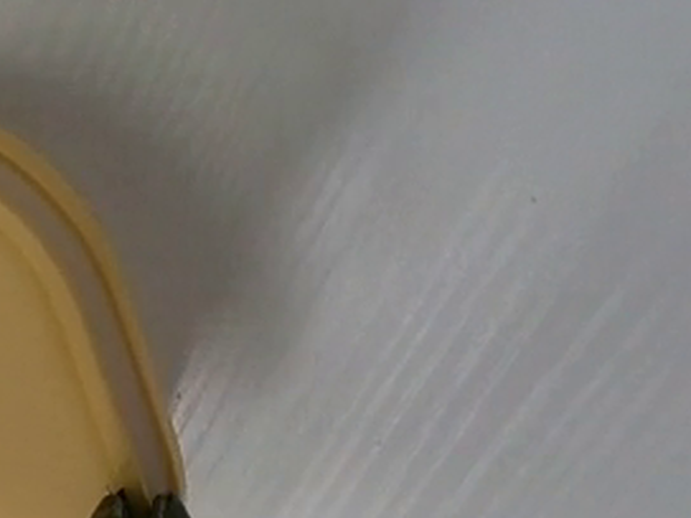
nearest pick (point 95,349, point 483,311) = point 95,349
point 456,36 distance to camera (m) = 0.171
farthest of point 44,382 and point 410,420 = point 410,420
